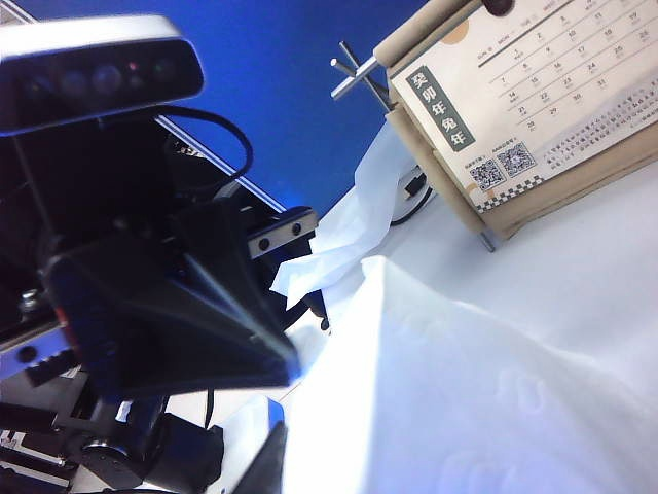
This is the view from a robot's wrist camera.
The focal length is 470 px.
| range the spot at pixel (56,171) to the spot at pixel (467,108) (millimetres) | 243 |
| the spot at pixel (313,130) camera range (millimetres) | 528 |
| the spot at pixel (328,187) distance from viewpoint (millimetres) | 568 |
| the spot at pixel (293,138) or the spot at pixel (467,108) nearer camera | spot at pixel (467,108) |
